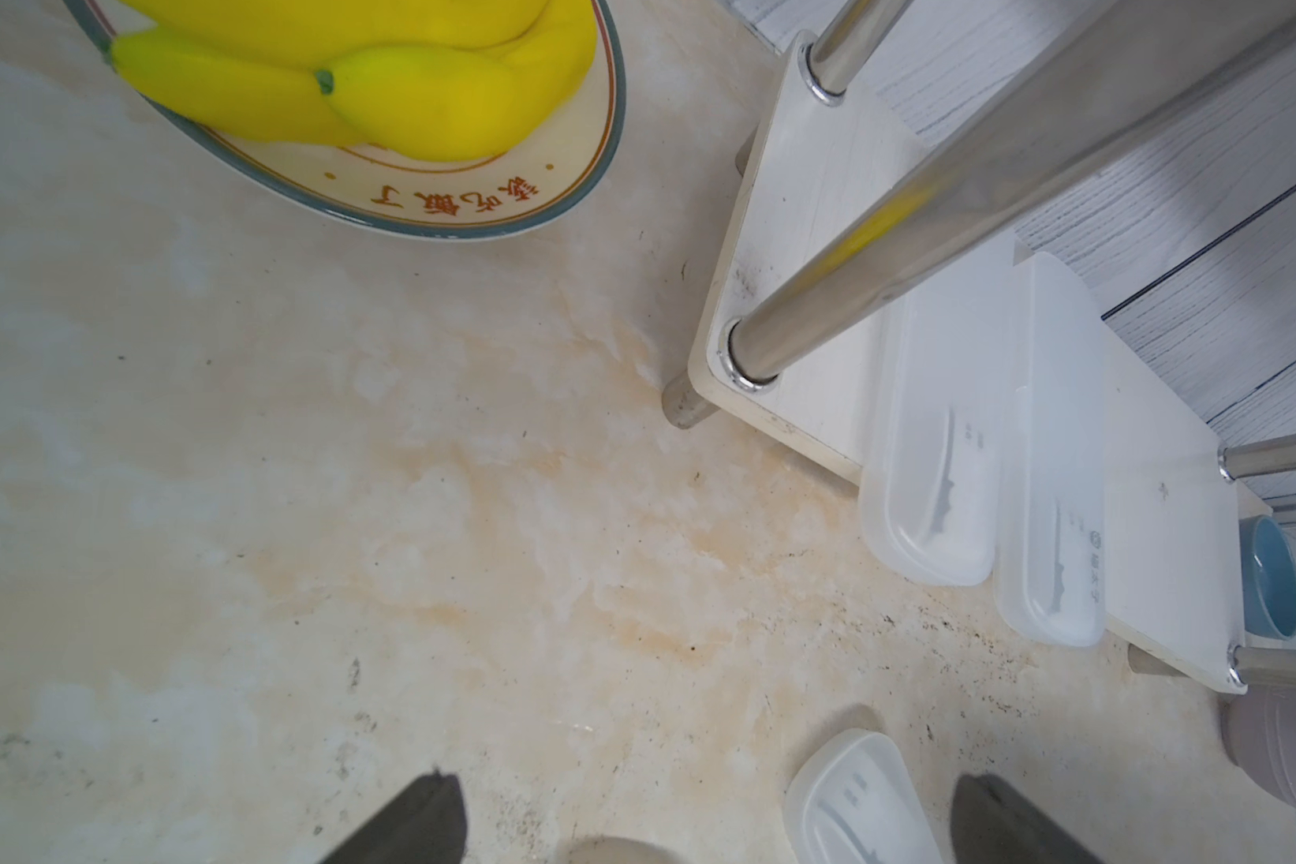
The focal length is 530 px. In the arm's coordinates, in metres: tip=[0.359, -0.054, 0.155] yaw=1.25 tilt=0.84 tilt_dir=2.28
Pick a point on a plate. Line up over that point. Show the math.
Plate: pixel (497, 196)
Going straight down, the gripper lands at: (518, 695)
Gap right in the image ≈ -0.026 m
Gap up in the image ≈ 0.196 m
Image right, in the arm's axes = (cos(yaw), sin(yaw)) = (cos(1.25), sin(1.25)) = (0.315, 0.949)
Image up, in the arm's axes = (-sin(yaw), cos(yaw)) = (-0.949, 0.315)
Move = gap right × image right + gap up × image up = -0.026 × (0.315, 0.949) + 0.196 × (-0.949, 0.315) = (-0.194, 0.037) m
Target = tip + move = (0.359, -0.054) + (-0.194, 0.037) = (0.165, -0.017) m
Distance to move = √((-0.194)² + 0.037²) = 0.197 m
Lined up already (within 0.02 m)? 0.197 ≥ 0.02, so no
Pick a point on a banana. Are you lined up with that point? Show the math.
Banana: pixel (260, 101)
Going straight down, the gripper lands at: (518, 695)
Gap right in the image ≈ -0.100 m
Gap up in the image ≈ 0.177 m
Image right, in the arm's axes = (cos(yaw), sin(yaw)) = (cos(1.25), sin(1.25)) = (0.315, 0.949)
Image up, in the arm's axes = (-sin(yaw), cos(yaw)) = (-0.949, 0.315)
Move = gap right × image right + gap up × image up = -0.100 × (0.315, 0.949) + 0.177 × (-0.949, 0.315) = (-0.199, -0.039) m
Target = tip + move = (0.359, -0.054) + (-0.199, -0.039) = (0.160, -0.093) m
Distance to move = √((-0.199)² + (-0.039)²) = 0.203 m
Lined up (within 0.02 m)? 0.203 ≥ 0.02, so no
